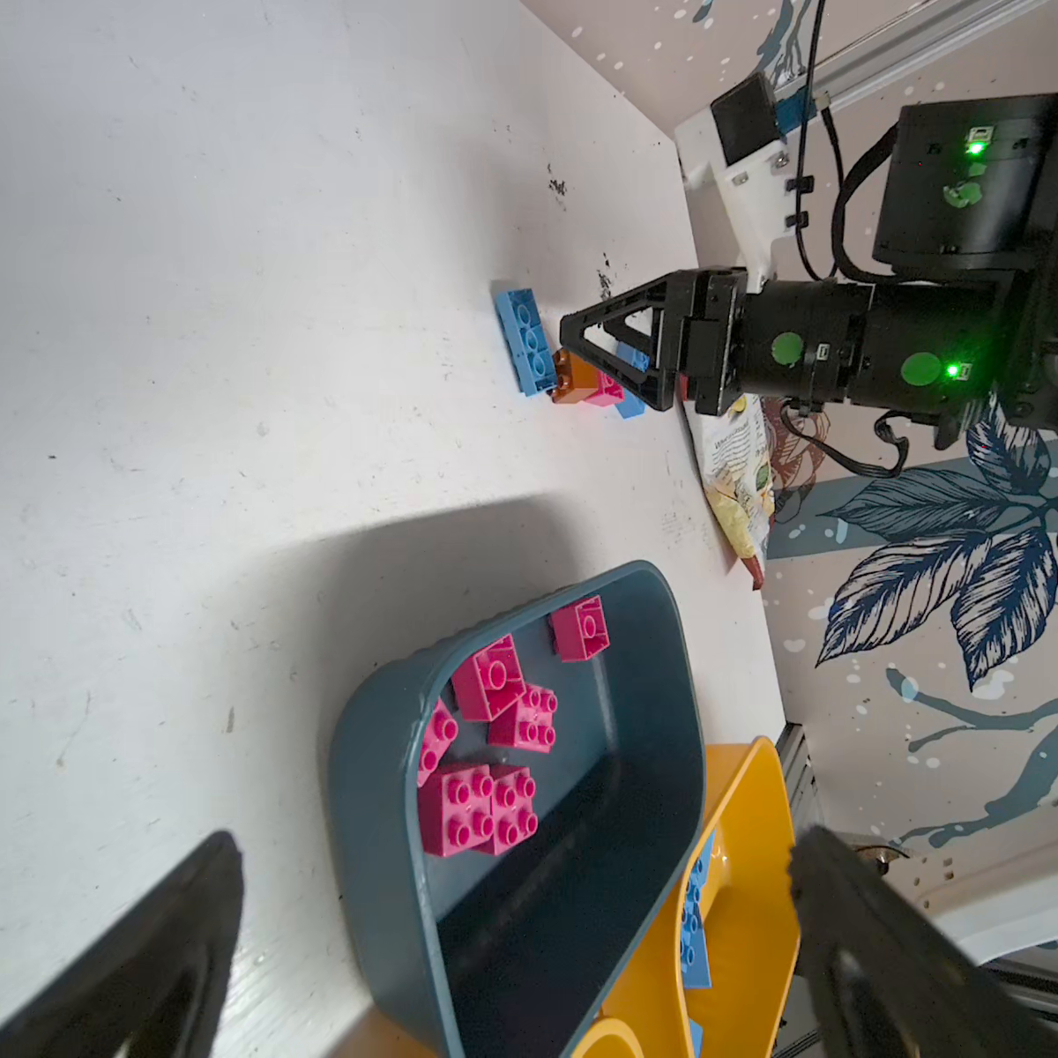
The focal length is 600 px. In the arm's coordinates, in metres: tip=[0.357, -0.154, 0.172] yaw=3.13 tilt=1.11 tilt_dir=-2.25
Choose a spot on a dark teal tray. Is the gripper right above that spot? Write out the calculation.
Dark teal tray: at (493, 942)
Spot straight below the gripper: (117, 797)
Offset right in the image ≈ 0.176 m
Offset up in the image ≈ -0.075 m
Image right, in the arm's axes = (cos(yaw), sin(yaw)) = (cos(3.13), sin(3.13)) = (-1.000, 0.012)
Image up, in the arm's axes = (-sin(yaw), cos(yaw)) = (-0.012, -1.000)
Move = offset right × image right + offset up × image up = 0.176 × (-1.000, 0.012) + (-0.075) × (-0.012, -1.000) = (-0.175, 0.077) m
Goal = tip + move = (0.357, -0.154) + (-0.175, 0.077) = (0.182, -0.077) m
Length of the move = √((-0.175)² + 0.077²) = 0.191 m
Lined up (within 0.02 m)? 0.191 ≥ 0.02, so no
